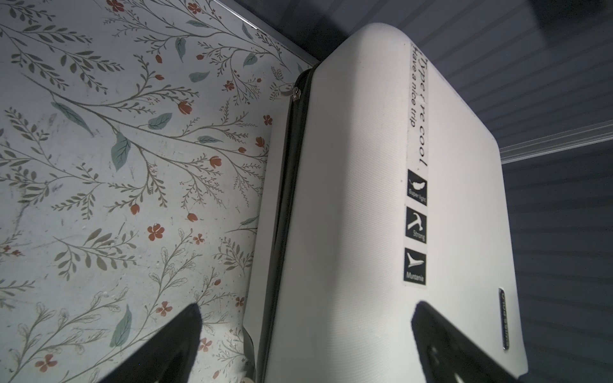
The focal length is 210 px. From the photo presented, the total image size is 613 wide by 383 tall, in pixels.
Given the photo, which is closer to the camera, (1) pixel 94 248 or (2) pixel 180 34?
(1) pixel 94 248

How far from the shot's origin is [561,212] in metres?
0.581

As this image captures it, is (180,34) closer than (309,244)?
No

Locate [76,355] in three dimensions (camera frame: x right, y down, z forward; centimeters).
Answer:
(-21.1, 14.0, 19.6)

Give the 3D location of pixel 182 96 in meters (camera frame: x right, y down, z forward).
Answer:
(-0.163, -0.118, 0.282)

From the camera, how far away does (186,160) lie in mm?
272

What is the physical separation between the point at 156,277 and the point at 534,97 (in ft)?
2.594

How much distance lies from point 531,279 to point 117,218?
931mm

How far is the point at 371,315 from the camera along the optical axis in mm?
130

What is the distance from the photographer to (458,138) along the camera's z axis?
0.226 meters

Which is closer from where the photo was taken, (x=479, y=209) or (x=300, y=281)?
(x=300, y=281)

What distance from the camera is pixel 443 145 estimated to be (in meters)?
0.203

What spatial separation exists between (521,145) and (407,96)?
760 millimetres

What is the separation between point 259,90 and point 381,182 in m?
0.280

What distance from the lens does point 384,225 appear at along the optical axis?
14.4 centimetres

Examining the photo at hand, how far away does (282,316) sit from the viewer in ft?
0.557

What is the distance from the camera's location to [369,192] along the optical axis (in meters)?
0.146

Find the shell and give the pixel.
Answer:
(358, 165)
